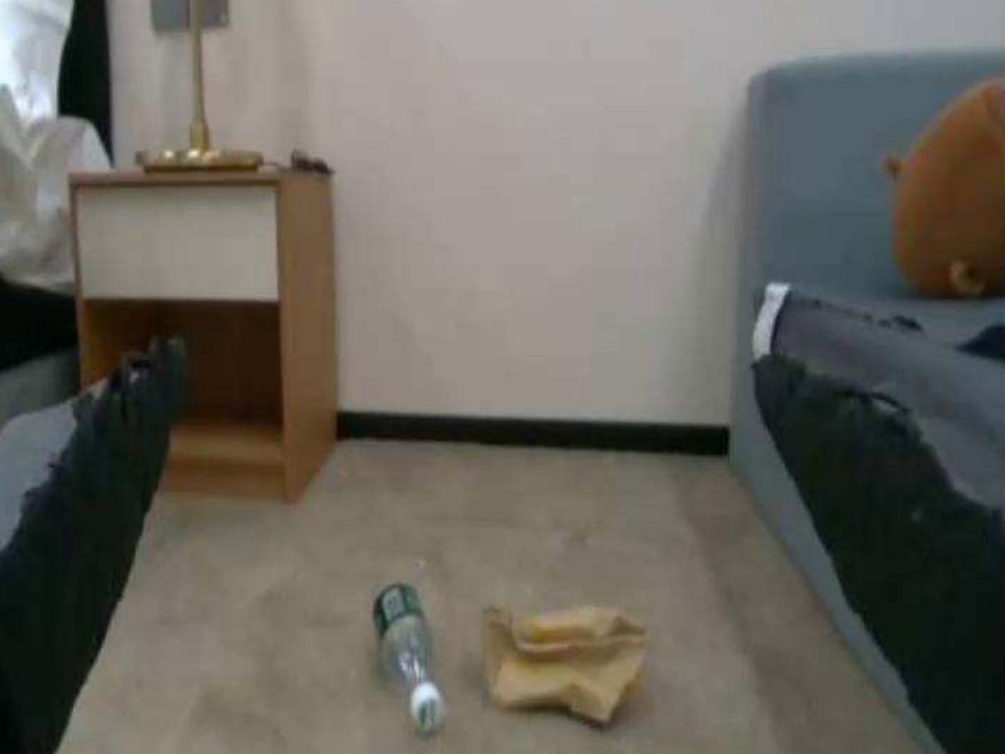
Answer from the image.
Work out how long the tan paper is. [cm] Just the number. 17.0
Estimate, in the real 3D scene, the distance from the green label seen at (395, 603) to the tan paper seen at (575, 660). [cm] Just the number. 21.0
